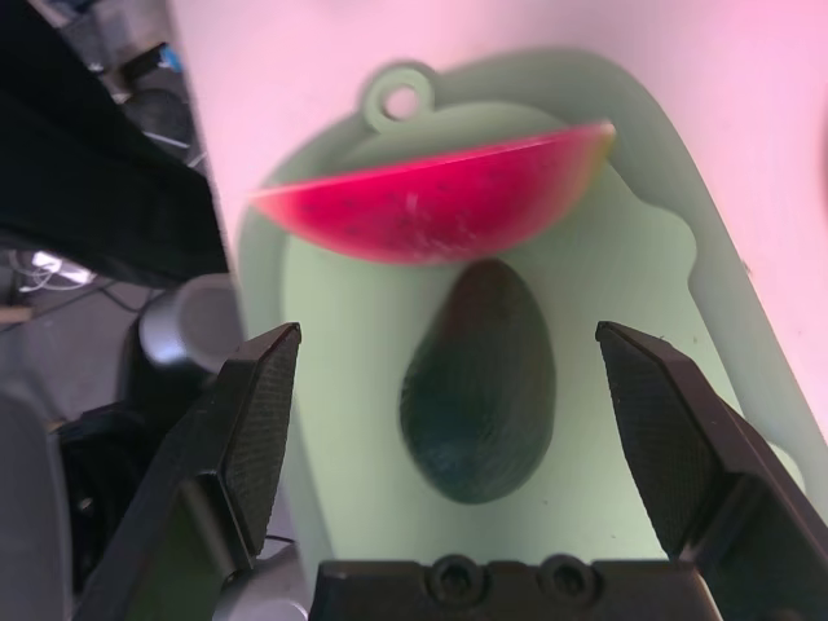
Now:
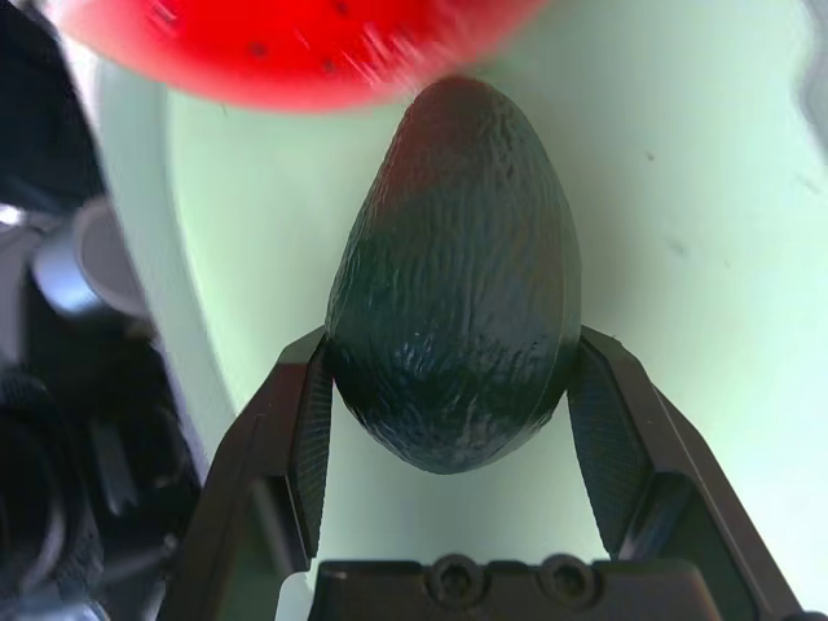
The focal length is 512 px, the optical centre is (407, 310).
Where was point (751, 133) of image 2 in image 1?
[679, 306]
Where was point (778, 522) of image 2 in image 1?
hidden
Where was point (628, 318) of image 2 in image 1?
[593, 422]
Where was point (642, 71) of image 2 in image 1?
[609, 257]
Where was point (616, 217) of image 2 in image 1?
[588, 352]
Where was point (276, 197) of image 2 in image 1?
[354, 311]
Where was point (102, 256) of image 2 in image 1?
[193, 326]
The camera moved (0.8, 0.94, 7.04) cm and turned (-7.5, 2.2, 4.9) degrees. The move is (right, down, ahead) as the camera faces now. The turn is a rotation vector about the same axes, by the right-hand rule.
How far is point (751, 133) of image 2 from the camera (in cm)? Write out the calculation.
In image 1: (679, 306)
Lens distortion: small
With the camera's turn undone = (679, 306) rotated by (7.5, -2.2, -4.9) degrees = (653, 217)
Disparity in x = 653 - 751 = -98 px
Pixels from centre = 653 - 407 = 246 px
Depth = (focal length × move right - pixels from centre × move ahead) / disparity = (512 × 0.8 - 246 × 7.04) / (-98) = (409.6 - 1731.84) / (-98) = -1322.24 / (-98) = 13.5 cm
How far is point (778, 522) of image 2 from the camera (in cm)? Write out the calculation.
In image 1: hidden, so can't triangulate
Depth ≈ 13.5 cm
